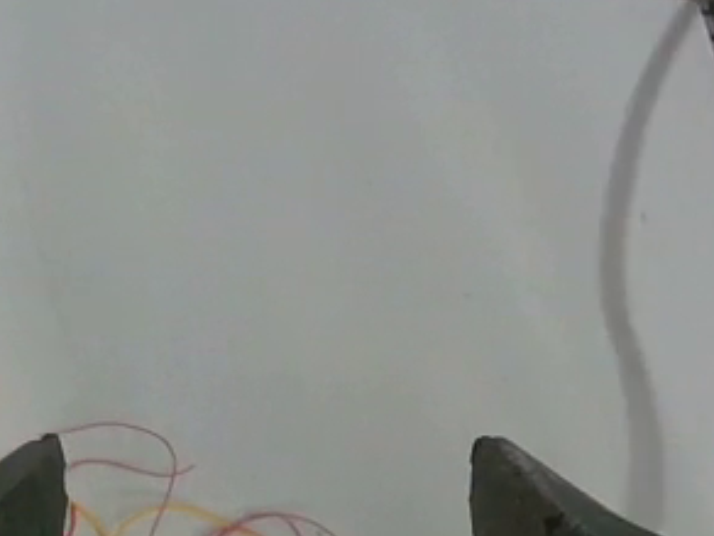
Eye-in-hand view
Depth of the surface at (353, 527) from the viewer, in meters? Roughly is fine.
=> 0.54 meters
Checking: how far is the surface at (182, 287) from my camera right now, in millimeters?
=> 535 millimeters
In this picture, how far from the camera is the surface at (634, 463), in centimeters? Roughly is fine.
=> 68 centimeters
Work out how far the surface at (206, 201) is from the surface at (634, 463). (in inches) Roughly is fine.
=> 14 inches
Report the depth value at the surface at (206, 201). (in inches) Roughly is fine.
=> 22 inches
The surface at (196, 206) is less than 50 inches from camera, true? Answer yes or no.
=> yes
